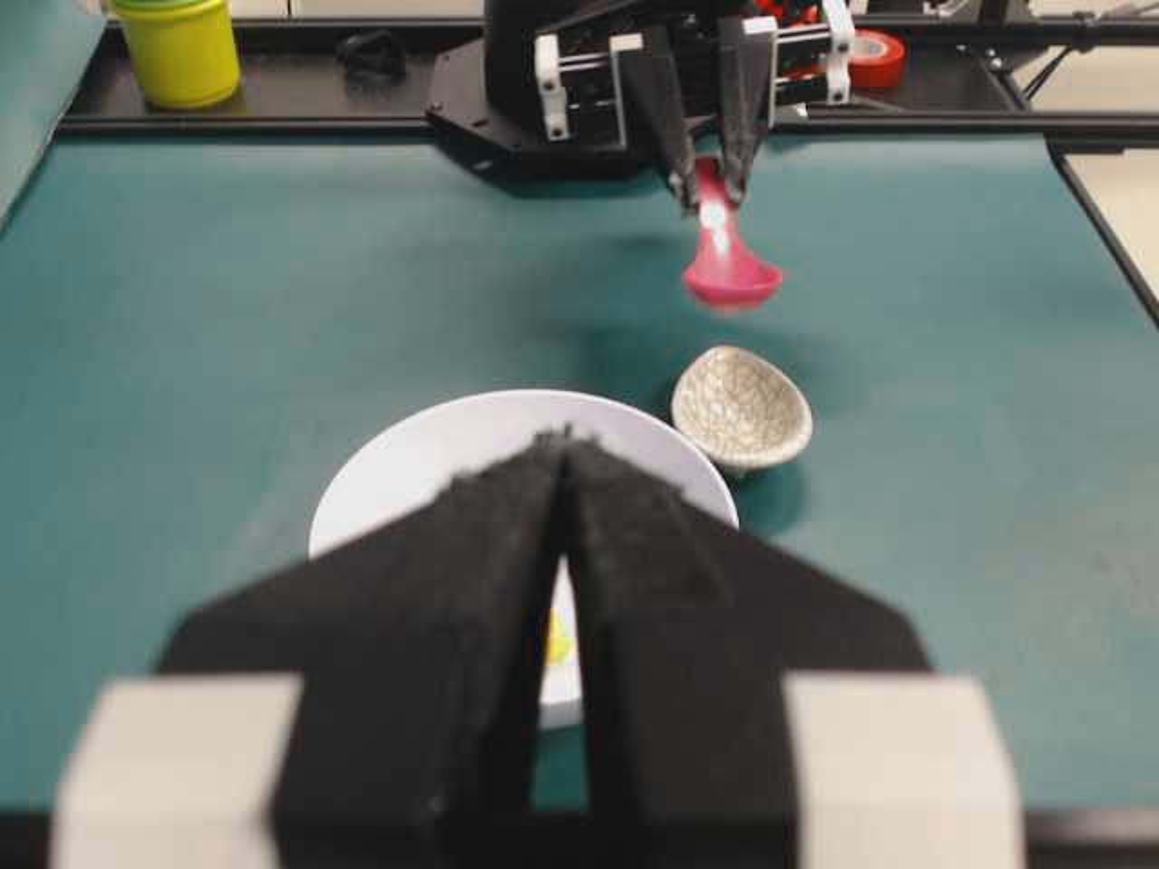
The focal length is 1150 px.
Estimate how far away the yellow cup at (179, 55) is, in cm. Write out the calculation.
True size ≈ 6.5 cm
Opposite edges: (131, 55), (238, 55)
Size in pixels = 238 - 131 = 107 px
Depth = focal length * true size / size in pixels = 1150 * 6.5 / 107 = 69.9 cm
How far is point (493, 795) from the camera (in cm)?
6.6
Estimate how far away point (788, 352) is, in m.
0.544
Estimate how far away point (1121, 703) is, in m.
0.393
